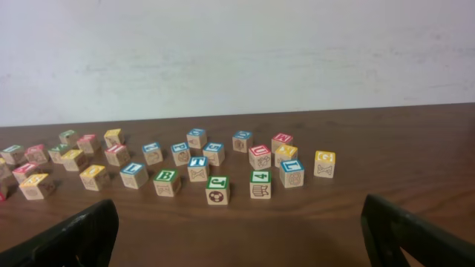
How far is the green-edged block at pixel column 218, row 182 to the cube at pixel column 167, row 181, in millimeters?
78 millimeters.

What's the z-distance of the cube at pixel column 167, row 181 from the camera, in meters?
0.360 meters.

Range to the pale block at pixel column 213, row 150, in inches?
16.8 inches.

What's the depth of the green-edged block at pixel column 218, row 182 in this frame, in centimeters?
35.0 centimeters.

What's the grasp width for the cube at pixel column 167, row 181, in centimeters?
4.1 centimeters.

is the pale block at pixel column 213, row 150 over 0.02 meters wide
Yes.

